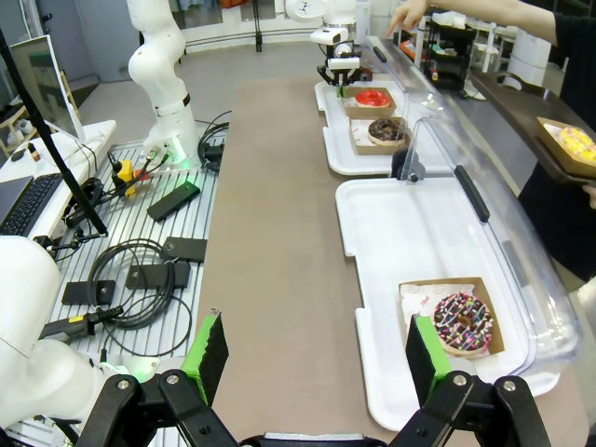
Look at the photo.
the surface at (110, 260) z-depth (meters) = 0.741
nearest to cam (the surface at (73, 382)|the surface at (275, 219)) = surface at (73, 382)
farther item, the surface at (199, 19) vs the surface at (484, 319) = surface at (199, 19)
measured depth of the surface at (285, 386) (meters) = 0.422
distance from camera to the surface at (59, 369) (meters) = 0.322
